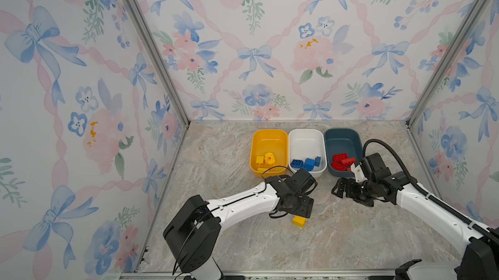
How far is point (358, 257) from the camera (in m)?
0.82
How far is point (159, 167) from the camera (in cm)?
101.8
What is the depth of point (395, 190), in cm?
58.4
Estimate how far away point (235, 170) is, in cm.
104.3
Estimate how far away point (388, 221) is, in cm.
90.3
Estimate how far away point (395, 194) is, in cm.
58.9
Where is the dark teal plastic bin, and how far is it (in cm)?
(347, 141), 113.4 cm
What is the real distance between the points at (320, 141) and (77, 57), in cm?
87.9
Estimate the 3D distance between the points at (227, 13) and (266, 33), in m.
0.16
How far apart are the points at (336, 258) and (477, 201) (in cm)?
54.7
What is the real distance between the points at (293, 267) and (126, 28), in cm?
99.6
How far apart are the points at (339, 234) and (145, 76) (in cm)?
96.3
